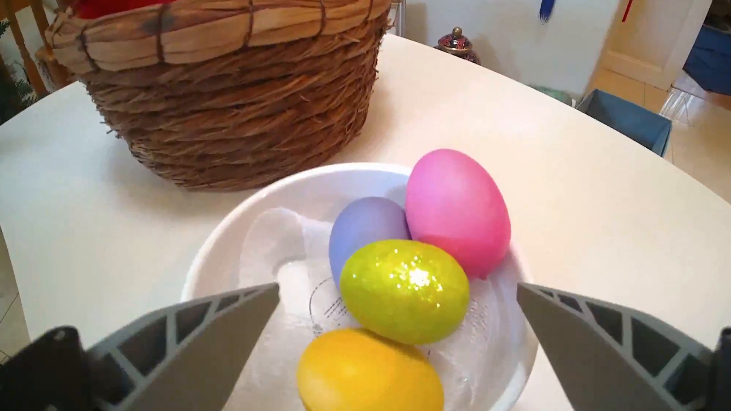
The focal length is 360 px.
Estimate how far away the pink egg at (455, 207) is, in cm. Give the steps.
Actual size ≈ 4.8 cm
Edge pixels: (410, 176), (508, 244)
Size in pixels = √((508 - 410)² + (244 - 176)²) = 119 px
Depth = focal length · actual size / size in pixels = 360 · 4.8 / 119 = 14.5 cm
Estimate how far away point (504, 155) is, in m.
0.287
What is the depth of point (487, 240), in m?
0.132
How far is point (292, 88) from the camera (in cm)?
19.8
